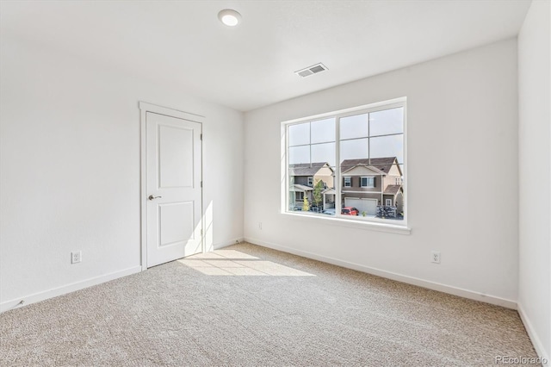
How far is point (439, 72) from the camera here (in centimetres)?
257

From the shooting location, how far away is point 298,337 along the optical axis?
1.85m

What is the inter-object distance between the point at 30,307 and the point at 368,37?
3.93m

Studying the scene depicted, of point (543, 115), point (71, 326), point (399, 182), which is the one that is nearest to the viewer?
point (543, 115)

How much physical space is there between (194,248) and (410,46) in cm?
376

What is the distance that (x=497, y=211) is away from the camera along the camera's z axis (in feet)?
7.45

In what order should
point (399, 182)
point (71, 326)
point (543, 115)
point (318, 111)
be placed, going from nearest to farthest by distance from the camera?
1. point (543, 115)
2. point (71, 326)
3. point (399, 182)
4. point (318, 111)

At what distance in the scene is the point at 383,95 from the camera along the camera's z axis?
116 inches

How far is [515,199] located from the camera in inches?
86.2

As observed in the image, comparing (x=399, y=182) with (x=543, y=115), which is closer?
(x=543, y=115)

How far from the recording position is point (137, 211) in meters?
3.14

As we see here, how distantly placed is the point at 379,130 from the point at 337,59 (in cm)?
105

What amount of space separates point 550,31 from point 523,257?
1688mm

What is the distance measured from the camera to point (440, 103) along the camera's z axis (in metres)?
2.56

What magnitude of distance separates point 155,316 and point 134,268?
121 cm

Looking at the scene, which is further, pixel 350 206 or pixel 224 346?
pixel 350 206

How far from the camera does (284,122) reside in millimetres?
4051

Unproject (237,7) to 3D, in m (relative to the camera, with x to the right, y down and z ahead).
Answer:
(-0.29, -1.32, 1.85)

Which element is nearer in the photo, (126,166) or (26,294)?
(26,294)

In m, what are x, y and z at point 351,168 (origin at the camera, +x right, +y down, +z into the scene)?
(1.05, -0.21, 3.39)

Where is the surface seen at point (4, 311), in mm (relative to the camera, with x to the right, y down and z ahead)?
(-2393, 1130, 2176)

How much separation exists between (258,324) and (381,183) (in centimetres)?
217

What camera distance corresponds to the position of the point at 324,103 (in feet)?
11.5
